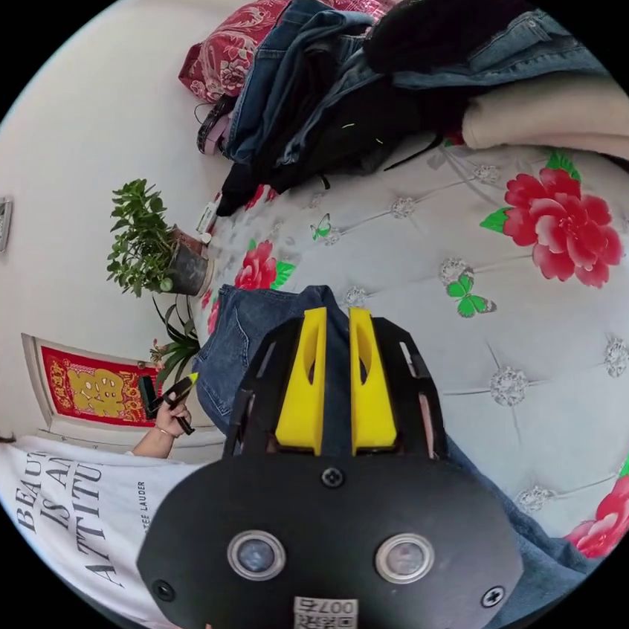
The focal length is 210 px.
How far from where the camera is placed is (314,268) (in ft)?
1.22

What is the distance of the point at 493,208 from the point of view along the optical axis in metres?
0.18

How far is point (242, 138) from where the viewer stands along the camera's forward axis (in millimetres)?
326

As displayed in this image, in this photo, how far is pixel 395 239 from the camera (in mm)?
274

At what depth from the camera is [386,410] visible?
65mm

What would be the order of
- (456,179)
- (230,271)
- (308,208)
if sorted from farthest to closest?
1. (230,271)
2. (308,208)
3. (456,179)

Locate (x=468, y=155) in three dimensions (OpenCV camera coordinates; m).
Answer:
(0.226, -0.239, 0.201)

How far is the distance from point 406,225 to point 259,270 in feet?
1.19

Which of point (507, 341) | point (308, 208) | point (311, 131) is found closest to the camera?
point (507, 341)

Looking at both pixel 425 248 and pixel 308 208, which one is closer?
pixel 425 248

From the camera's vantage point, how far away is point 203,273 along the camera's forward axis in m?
0.78

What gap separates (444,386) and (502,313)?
3.98 inches

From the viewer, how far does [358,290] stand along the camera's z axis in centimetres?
29.6

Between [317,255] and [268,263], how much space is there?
158 mm

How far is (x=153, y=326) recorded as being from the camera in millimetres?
1095

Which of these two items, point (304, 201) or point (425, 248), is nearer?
point (425, 248)

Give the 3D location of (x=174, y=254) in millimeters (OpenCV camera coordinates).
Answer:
(-519, -218, 656)

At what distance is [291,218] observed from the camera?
47.0 centimetres

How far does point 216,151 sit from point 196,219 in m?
0.40

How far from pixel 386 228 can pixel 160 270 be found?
0.70 meters

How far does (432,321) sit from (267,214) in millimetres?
538

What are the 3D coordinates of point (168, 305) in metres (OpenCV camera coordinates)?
(-0.874, -0.051, 1.077)

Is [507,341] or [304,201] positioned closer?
[507,341]
